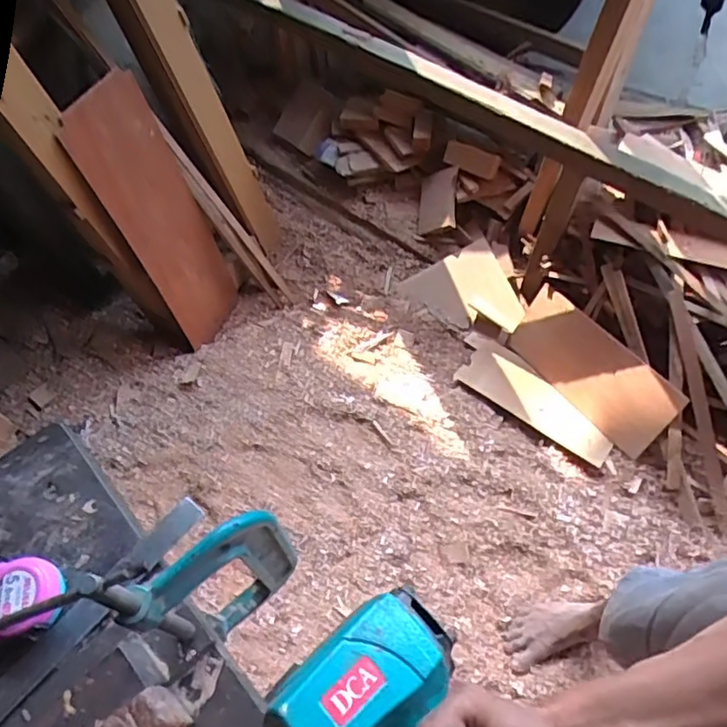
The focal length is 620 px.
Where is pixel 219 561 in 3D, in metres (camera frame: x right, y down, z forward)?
(-0.107, 0.147, 0.462)

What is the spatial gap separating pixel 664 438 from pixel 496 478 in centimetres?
35.9

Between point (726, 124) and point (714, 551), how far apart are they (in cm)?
143.7

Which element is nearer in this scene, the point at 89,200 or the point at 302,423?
the point at 89,200

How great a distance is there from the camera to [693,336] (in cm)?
131.6

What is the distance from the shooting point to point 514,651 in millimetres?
1166

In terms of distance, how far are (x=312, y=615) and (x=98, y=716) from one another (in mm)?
763

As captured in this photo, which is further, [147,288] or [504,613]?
[147,288]

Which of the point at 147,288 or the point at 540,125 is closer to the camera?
the point at 540,125

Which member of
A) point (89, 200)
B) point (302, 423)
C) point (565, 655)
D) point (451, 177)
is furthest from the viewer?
point (451, 177)

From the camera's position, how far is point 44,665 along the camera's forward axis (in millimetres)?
545

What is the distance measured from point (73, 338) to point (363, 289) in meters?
0.810

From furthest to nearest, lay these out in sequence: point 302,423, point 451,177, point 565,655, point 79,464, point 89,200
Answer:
point 451,177 → point 302,423 → point 89,200 → point 565,655 → point 79,464

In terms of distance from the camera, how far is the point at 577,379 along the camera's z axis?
144.7 centimetres

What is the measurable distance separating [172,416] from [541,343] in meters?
0.913

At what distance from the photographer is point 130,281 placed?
1543 millimetres

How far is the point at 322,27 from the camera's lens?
1941mm

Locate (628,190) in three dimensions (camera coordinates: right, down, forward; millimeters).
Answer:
(548, -357, 1286)

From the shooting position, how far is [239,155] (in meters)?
1.689

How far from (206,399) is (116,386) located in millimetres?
244

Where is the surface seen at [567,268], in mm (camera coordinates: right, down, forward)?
(481, -225, 1466)

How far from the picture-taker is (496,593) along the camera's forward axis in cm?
123.1

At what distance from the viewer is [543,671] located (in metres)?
1.139
